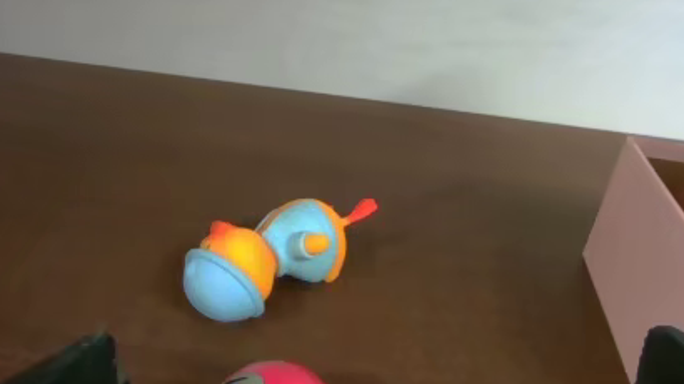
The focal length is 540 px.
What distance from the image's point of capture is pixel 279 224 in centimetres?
34.2

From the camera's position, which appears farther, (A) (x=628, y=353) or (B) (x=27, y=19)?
(B) (x=27, y=19)

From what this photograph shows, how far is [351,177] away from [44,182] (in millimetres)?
244

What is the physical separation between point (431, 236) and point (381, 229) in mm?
39

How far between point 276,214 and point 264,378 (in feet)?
0.439

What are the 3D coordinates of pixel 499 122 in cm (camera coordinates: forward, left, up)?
(59.9, -17.9, 7.8)

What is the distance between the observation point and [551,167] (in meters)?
0.519

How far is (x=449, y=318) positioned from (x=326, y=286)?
0.083 metres

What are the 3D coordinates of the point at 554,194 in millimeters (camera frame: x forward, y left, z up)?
(477, -193, -2)

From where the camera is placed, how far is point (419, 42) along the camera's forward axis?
0.585 meters

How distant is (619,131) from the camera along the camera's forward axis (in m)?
0.605

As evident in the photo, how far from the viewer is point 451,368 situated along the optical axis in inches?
12.23

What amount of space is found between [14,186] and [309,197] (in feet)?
0.739

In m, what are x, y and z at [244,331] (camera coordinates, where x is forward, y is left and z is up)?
(0.326, 0.056, -0.081)

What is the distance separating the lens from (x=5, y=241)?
382 mm

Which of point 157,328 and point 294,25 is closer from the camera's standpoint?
point 157,328

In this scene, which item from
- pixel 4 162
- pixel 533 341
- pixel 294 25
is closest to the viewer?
pixel 533 341

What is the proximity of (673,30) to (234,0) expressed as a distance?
472mm

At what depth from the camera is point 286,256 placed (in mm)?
338

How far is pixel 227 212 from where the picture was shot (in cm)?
42.5

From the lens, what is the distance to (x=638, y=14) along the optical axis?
0.535m

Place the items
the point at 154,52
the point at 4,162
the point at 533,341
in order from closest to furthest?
the point at 533,341 < the point at 4,162 < the point at 154,52

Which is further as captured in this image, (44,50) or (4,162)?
(44,50)
